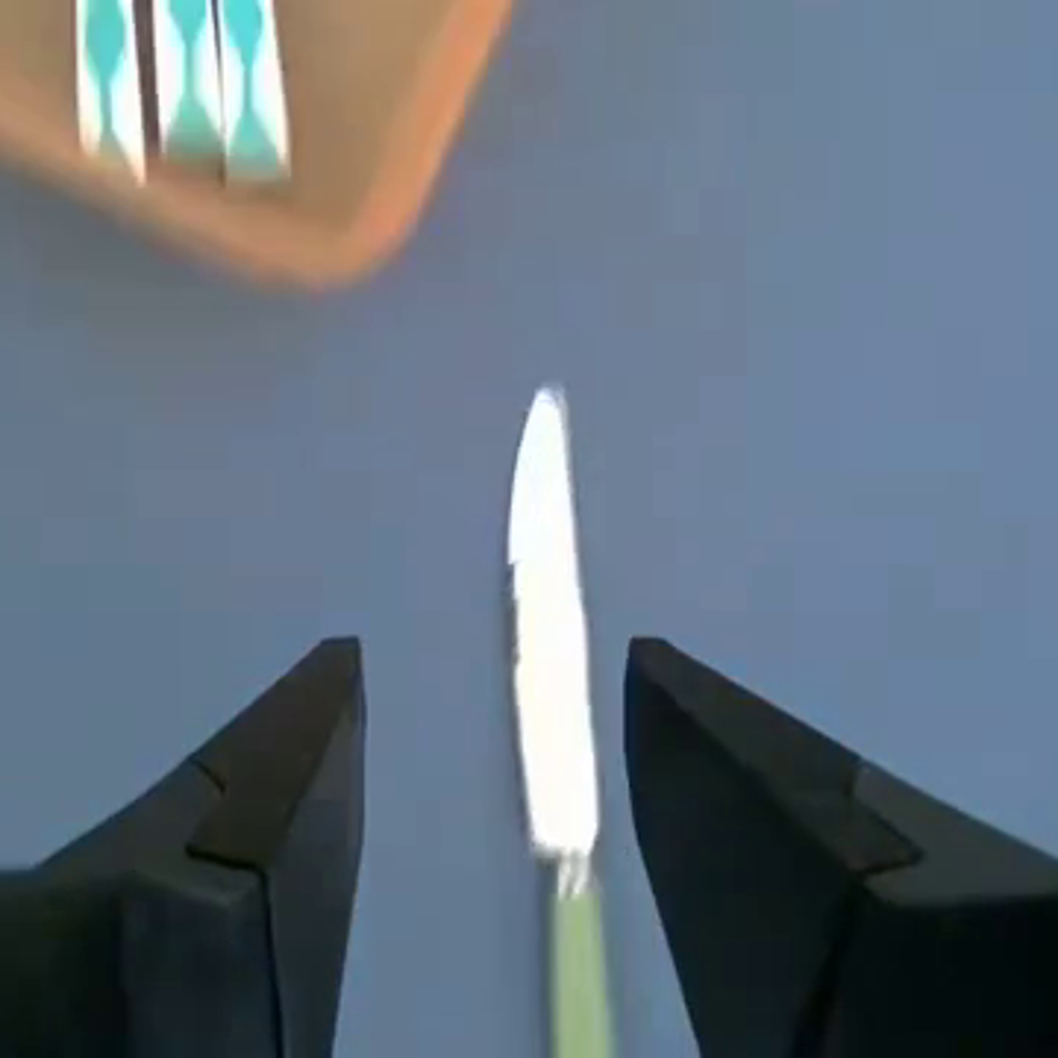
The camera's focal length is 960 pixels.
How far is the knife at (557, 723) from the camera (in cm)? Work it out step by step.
Actual size ≈ 1.9 cm
Edges: (520, 726), (590, 721)
Apparent size = √((590 - 520)² + (726 - 721)²) = 70 px
Distance = focal length × actual size / apparent size = 960 × 1.9 / 70 = 26.1 cm
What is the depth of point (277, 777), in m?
0.069
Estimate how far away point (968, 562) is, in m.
0.276
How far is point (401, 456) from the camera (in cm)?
24.1
